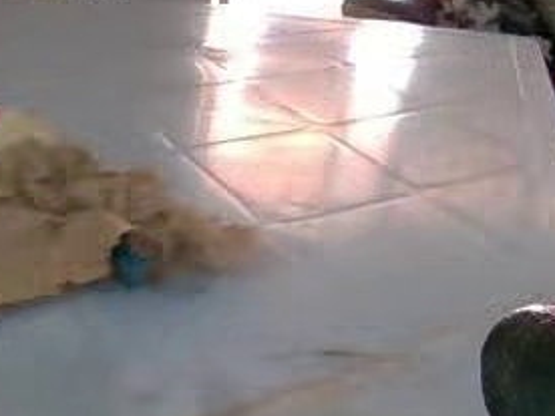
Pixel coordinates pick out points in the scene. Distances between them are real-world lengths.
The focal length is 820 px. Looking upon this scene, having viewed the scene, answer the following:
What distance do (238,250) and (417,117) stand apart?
11.59 inches

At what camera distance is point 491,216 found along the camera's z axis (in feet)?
1.545

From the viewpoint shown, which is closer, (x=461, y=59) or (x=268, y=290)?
(x=268, y=290)

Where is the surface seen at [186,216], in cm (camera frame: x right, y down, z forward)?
(-4.2, 0.4, 37.3)

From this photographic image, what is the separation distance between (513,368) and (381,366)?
22.3cm

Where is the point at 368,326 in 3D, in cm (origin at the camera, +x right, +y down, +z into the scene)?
(3.7, 5.0, 34.6)

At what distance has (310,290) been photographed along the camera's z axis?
36.6 centimetres

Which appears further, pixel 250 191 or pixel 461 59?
pixel 461 59

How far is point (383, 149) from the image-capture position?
0.555 metres

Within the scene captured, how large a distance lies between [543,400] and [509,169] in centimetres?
47.1

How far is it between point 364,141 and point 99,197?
0.780 feet

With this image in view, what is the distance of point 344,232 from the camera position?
0.430 meters

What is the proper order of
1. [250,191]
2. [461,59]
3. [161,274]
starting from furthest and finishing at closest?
[461,59] → [250,191] → [161,274]

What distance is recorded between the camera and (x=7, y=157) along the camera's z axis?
39.7cm

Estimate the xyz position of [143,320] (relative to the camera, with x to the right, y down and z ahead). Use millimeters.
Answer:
(-55, 46, 327)

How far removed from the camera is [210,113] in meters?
0.594

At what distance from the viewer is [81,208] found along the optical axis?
376 millimetres

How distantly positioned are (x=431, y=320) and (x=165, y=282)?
0.377 feet

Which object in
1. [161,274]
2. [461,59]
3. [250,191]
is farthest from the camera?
[461,59]

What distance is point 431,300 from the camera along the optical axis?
0.374 m

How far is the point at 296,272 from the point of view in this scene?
0.381 m

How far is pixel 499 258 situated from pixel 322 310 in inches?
4.55
